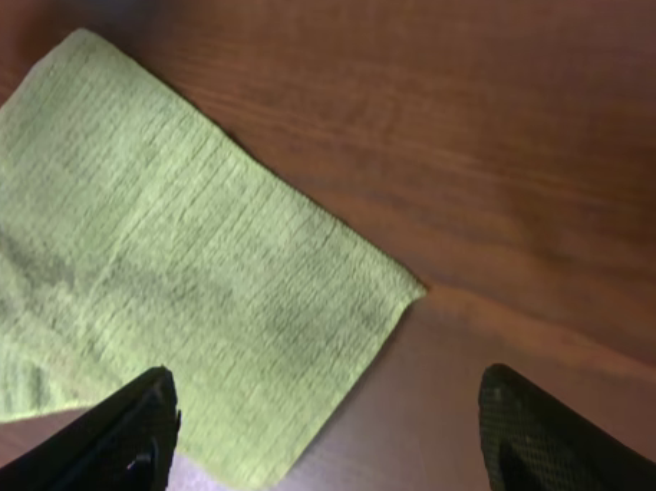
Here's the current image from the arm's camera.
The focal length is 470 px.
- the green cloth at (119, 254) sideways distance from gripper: left 12.3 centimetres
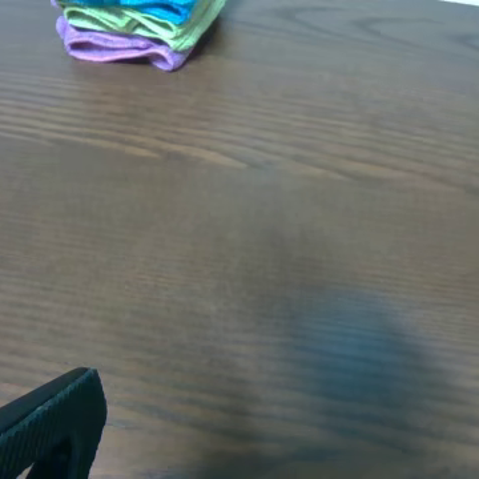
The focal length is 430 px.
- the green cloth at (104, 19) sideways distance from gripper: left 15.5 centimetres
